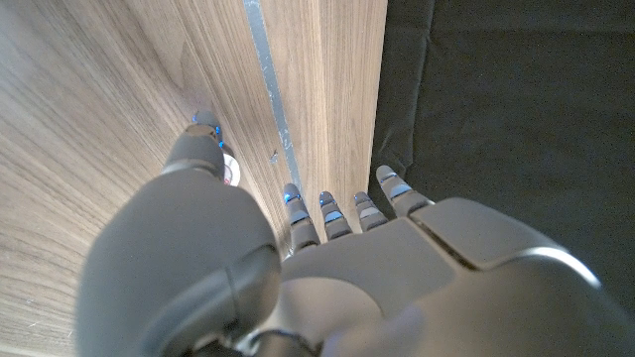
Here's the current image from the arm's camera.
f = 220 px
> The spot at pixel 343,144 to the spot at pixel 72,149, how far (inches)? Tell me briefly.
Straight line: 16.3 inches.
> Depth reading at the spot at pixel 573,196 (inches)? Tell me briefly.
14.4 inches or so.
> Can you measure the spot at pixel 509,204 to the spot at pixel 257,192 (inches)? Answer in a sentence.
It comes to 19.8 inches.
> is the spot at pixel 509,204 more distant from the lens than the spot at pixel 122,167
yep
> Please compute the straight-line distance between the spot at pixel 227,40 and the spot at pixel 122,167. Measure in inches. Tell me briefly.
~6.2 inches
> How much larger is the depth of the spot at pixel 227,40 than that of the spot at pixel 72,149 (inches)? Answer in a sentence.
The gap is 1.9 inches.
